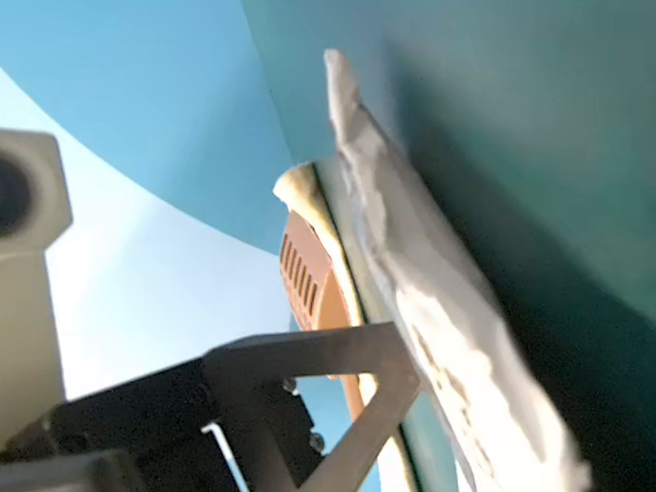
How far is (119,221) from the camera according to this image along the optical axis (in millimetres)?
610

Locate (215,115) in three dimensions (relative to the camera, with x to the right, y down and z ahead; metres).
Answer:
(-0.089, -0.109, 0.596)

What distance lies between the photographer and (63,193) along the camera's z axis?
19.8 centimetres

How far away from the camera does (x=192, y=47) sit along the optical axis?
584 mm

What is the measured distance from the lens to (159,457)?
207mm

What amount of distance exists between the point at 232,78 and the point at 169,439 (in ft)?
1.406

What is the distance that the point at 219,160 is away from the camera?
605mm

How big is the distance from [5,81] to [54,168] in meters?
0.434

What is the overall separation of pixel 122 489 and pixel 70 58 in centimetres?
53.2

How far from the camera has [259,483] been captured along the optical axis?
204mm

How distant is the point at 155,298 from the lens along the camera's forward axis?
626 mm

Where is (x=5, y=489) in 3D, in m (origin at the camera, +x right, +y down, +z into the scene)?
(-0.042, 0.032, 0.106)

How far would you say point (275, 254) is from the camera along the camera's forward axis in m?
0.625

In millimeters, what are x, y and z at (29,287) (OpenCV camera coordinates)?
(-76, 10, 203)

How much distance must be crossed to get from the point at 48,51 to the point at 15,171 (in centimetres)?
42.9

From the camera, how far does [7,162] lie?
0.624 feet

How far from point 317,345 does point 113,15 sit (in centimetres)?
46.6

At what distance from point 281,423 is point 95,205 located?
17.56 inches
